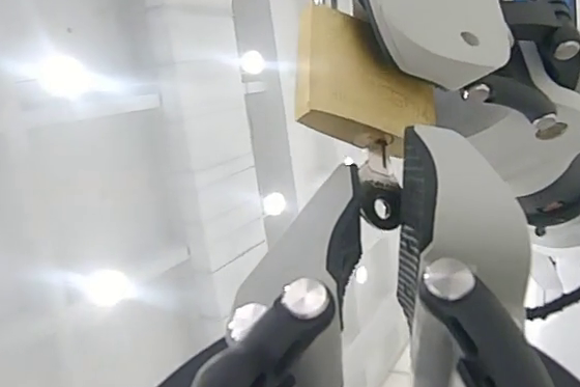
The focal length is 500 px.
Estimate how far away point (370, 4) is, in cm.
16.1
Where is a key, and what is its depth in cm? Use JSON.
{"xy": [377, 198], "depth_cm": 14.8}
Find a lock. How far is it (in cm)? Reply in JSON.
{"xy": [360, 77], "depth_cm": 15.6}
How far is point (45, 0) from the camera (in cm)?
326.4
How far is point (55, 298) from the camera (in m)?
3.262
